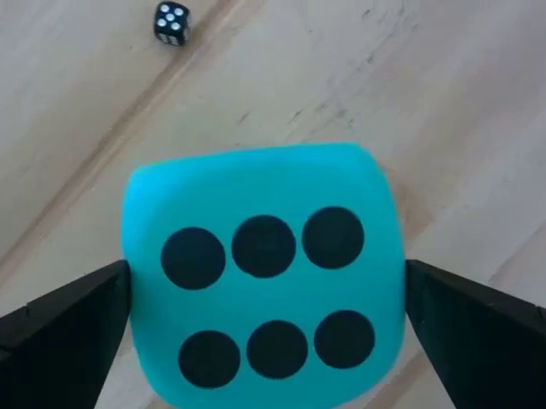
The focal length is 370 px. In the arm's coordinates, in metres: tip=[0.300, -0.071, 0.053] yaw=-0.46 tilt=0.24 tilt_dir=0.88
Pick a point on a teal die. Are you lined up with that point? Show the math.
Teal die: pixel (263, 240)
Going straight down, the gripper lands at: (269, 273)
Offset right in the picture ≈ -0.003 m
Offset up in the picture ≈ 0.012 m
Picture right, in the arm's axes = (cos(yaw), sin(yaw)) = (cos(-0.46), sin(-0.46)) = (0.896, -0.444)
Picture up, in the arm's axes = (-sin(yaw), cos(yaw)) = (0.444, 0.896)
Move = offset right · picture right + offset up · picture up = -0.003 · (0.896, -0.444) + 0.012 · (0.444, 0.896) = (0.003, 0.012) m
Goal = tip + move = (0.300, -0.071) + (0.003, 0.012) = (0.303, -0.059) m
Distance to move = √(0.003² + 0.012²) = 0.012 m
Lined up (within 0.02 m)? 0.012 < 0.02, so yes
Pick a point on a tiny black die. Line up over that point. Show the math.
Tiny black die: pixel (171, 22)
Going straight down, the gripper lands at: (269, 273)
Offset right in the picture ≈ -0.033 m
Offset up in the picture ≈ 0.091 m
Picture right, in the arm's axes = (cos(yaw), sin(yaw)) = (cos(-0.46), sin(-0.46)) = (0.896, -0.444)
Picture up, in the arm's axes = (-sin(yaw), cos(yaw)) = (0.444, 0.896)
Move = offset right · picture right + offset up · picture up = -0.033 · (0.896, -0.444) + 0.091 · (0.444, 0.896) = (0.011, 0.096) m
Goal = tip + move = (0.300, -0.071) + (0.011, 0.096) = (0.311, 0.025) m
Distance to move = √(0.011² + 0.096²) = 0.097 m
Lined up to begin with (within 0.02 m)? 0.097 ≥ 0.02, so no
